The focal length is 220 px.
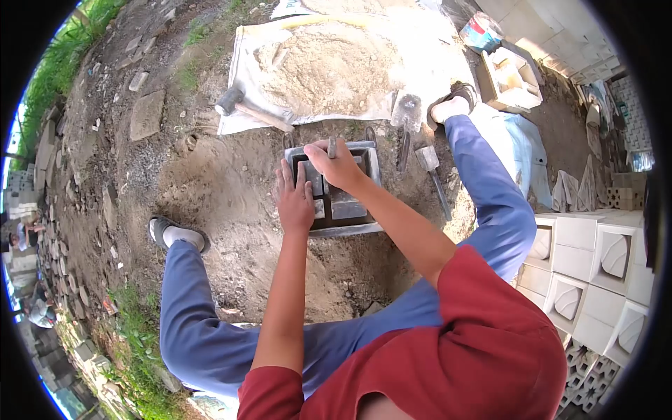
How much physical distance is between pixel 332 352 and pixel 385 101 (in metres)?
0.750

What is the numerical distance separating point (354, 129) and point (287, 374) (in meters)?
0.670

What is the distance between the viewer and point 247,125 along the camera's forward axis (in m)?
0.631

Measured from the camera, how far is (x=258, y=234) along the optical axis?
2.248ft

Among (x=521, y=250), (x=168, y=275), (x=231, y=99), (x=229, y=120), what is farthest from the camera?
(x=229, y=120)

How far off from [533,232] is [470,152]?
11.45 inches

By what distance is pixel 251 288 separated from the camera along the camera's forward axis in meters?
0.694

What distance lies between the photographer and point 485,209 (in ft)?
1.475

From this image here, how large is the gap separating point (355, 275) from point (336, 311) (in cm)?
14.6

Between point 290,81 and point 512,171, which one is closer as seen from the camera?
point 290,81

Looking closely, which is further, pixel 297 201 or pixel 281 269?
pixel 297 201

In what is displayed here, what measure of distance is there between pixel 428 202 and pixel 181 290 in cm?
76.6

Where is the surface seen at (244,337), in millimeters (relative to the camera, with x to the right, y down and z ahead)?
(-167, 231, 343)

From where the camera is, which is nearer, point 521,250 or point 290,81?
point 521,250

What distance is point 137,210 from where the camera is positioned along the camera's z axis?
62.5cm

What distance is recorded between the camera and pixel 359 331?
444mm

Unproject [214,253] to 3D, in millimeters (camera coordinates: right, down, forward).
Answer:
(-421, 131, 687)

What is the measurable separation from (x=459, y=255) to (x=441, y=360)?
19.4 cm

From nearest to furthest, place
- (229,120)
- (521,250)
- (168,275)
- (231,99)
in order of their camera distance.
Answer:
(521,250)
(168,275)
(231,99)
(229,120)

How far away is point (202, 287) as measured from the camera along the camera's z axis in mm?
464

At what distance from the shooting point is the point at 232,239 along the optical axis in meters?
0.685

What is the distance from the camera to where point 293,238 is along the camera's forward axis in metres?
0.479

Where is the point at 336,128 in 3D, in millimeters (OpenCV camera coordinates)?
(15, -289, 662)
